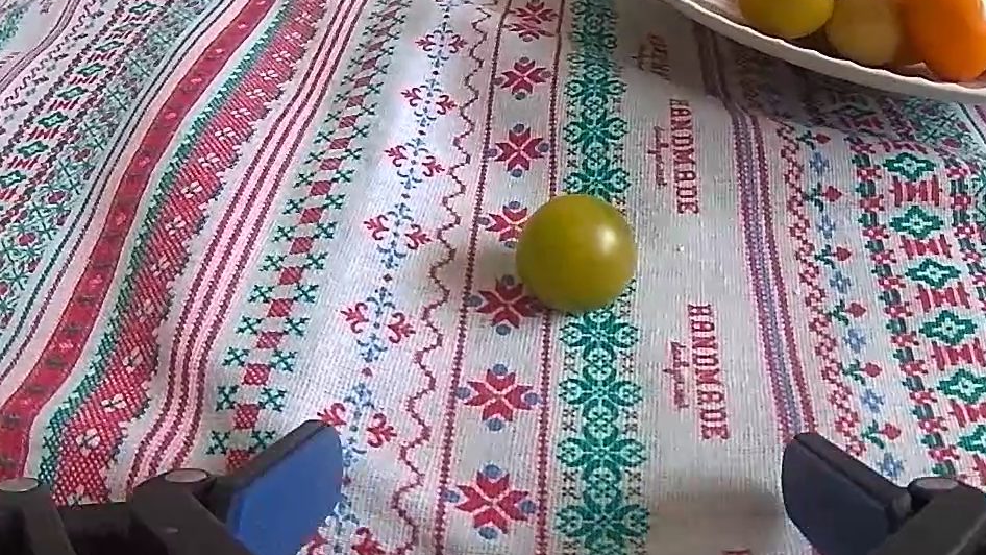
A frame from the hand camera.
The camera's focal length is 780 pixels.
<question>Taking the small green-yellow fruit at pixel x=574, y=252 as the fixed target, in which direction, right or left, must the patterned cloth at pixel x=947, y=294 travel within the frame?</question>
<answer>left</answer>
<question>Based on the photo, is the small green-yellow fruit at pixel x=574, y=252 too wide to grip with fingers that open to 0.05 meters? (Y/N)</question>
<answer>N</answer>
